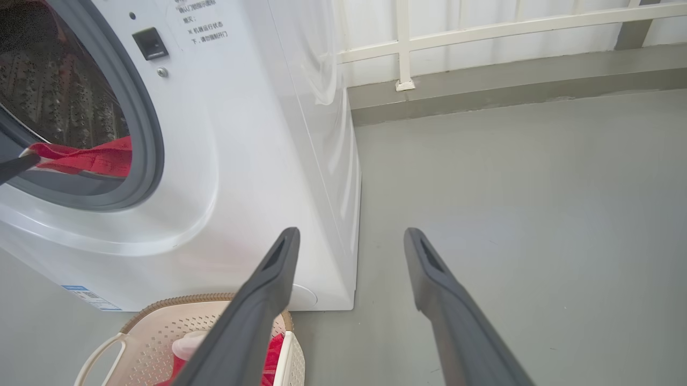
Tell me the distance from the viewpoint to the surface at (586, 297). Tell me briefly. Estimated at 38.6 cm.
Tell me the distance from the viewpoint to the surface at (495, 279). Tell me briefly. Estimated at 43.9 cm.
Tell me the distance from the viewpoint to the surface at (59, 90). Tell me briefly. Estimated at 41.0 cm.
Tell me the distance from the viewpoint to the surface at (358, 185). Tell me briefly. Estimated at 62.7 cm.
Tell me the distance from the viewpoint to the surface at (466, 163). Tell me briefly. Estimated at 67.6 cm.
